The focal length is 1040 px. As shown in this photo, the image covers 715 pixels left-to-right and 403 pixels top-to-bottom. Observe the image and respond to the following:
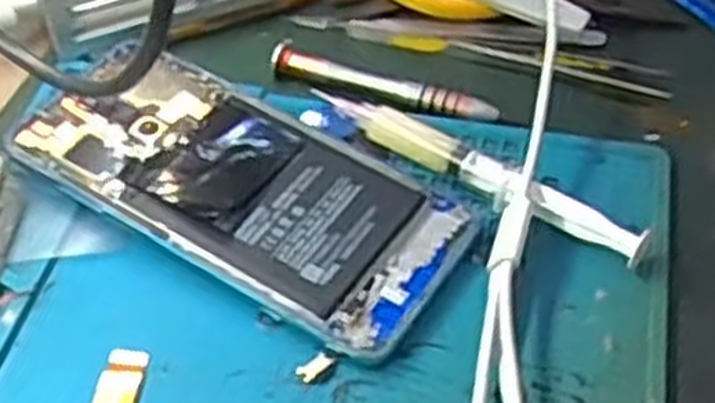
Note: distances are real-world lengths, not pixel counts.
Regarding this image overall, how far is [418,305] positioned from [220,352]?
0.066m

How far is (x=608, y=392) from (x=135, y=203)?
0.168 m

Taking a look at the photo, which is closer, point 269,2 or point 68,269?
point 68,269

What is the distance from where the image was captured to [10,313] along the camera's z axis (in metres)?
0.341

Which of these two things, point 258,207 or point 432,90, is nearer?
point 258,207

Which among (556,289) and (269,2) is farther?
(269,2)

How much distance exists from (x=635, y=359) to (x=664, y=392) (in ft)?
0.044

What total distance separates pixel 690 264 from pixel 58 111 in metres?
0.234

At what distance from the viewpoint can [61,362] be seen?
0.331m

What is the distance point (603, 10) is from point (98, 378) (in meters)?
0.256

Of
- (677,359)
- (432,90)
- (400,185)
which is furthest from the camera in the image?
(432,90)

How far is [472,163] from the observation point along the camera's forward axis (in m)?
0.372

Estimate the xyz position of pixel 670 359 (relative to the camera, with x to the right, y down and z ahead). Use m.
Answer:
(0.099, 0.050, 0.330)

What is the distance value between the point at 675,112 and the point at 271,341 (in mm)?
184

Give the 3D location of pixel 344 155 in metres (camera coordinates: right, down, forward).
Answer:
(-0.005, -0.017, 0.378)

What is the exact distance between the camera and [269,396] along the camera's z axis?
0.323 meters

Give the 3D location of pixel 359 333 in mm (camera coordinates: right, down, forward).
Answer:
(1, 42, 330)

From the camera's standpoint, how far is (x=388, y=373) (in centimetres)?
32.8

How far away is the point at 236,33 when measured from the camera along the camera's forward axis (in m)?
0.448

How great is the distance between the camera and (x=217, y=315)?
0.345 metres

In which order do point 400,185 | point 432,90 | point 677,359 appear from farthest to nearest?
point 432,90
point 400,185
point 677,359

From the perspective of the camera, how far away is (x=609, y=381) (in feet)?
1.060

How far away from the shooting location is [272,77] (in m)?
0.423
